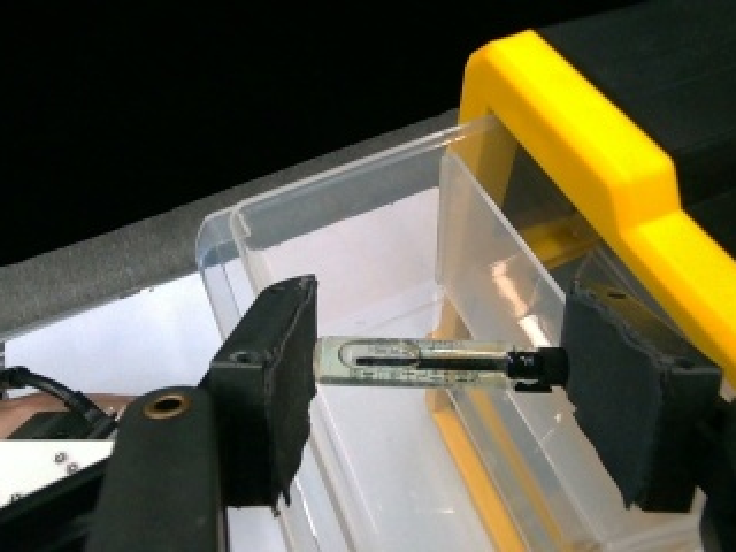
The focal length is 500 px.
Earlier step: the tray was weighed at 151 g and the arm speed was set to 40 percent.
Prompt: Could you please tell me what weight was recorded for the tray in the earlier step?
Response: 151 g

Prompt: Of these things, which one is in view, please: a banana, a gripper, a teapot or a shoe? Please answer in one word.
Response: Gripper

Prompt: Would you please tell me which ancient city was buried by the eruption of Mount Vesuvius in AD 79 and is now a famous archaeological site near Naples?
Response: The city was Pompeii.

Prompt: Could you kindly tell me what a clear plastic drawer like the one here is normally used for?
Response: Storing small items

Prompt: Which is farther away in this picture, the spot at [171, 247] or the open drawer at [364, 242]?
Response: the spot at [171, 247]

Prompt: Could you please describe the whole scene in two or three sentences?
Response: A black two-jawed gripper is holding a small clear vial with a black cap lengthwise between its jaws. Behind and below it is a clear plastic drawer or bin attached to something with a bright yellow frame. The background is mostly black, with a grey edge and a white surface on the left.

